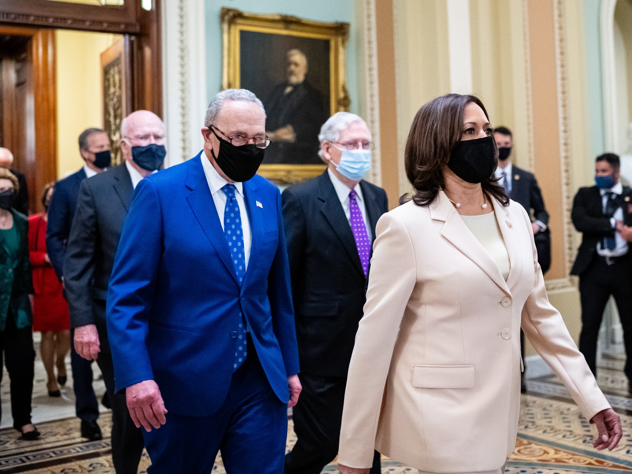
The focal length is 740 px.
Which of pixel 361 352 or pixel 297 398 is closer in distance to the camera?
pixel 361 352

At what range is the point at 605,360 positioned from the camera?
311 inches

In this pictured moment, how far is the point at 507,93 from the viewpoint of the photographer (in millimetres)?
7464

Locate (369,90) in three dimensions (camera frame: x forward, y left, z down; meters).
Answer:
(7.56, -0.54, -1.49)

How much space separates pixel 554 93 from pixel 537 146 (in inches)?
26.9

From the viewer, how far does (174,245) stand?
94.7 inches

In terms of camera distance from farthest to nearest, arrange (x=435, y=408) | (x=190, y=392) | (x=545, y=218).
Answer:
(x=545, y=218)
(x=190, y=392)
(x=435, y=408)

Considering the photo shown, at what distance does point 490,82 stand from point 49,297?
4.72 metres

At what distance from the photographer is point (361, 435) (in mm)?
2052

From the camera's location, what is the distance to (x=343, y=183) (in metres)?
3.67

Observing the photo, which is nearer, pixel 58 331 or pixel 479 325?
pixel 479 325

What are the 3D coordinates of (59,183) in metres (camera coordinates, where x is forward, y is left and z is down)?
(4.83, 1.68, -0.35)

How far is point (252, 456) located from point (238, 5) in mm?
5384

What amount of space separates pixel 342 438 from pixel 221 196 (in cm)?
96

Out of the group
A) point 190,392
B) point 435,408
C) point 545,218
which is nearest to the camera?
point 435,408

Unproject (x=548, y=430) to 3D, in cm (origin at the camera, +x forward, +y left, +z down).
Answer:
(514, -160, 133)

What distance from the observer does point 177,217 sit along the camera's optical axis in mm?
2432

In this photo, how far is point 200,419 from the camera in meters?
2.41

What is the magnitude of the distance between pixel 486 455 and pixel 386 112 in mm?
5901

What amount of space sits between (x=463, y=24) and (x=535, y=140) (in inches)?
55.0

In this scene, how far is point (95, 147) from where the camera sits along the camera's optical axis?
206 inches

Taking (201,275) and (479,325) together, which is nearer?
(479,325)

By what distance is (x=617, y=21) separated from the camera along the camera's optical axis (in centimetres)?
1006
